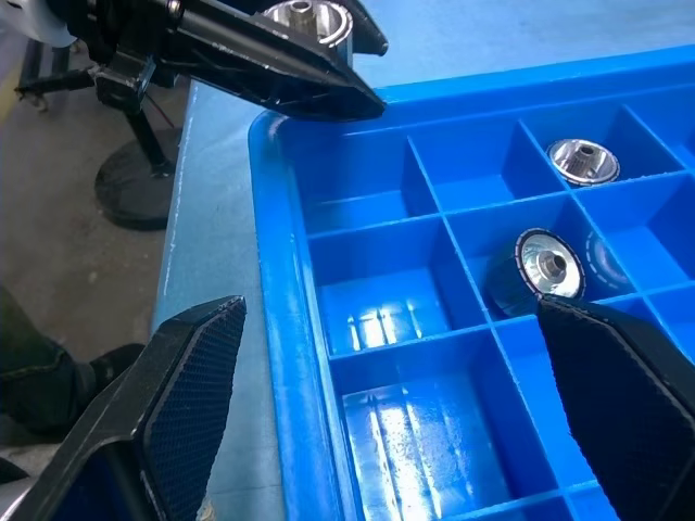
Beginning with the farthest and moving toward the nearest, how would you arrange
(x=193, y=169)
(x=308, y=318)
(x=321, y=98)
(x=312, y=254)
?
(x=193, y=169)
(x=312, y=254)
(x=321, y=98)
(x=308, y=318)

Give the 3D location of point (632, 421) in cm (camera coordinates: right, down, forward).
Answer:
(4.7, 2.6, 6.8)

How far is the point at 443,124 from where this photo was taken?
20.3 centimetres

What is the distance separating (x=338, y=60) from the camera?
152mm

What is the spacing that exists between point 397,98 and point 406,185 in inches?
1.74

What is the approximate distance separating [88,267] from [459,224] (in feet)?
3.572

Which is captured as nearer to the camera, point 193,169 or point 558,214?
point 558,214

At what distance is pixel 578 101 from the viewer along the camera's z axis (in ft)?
0.680

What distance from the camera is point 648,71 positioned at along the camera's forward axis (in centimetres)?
20.0

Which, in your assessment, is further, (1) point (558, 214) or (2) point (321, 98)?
(1) point (558, 214)

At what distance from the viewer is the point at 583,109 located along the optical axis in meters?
0.211

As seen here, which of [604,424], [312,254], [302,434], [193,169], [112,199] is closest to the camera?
[604,424]

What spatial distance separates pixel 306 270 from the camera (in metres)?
0.147

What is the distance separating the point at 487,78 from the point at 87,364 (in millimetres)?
872

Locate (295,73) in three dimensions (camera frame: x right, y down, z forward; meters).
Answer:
(-0.016, -0.064, 0.144)

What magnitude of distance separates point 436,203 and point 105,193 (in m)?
1.120

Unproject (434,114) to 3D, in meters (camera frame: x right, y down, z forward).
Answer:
(0.043, -0.068, 0.199)

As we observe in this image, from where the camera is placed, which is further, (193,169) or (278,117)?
(193,169)

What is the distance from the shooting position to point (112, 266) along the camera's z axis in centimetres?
103.5

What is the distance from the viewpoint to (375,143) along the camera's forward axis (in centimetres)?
20.4

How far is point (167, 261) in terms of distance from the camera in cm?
22.4

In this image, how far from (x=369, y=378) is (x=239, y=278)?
0.284ft

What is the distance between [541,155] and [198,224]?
0.589ft
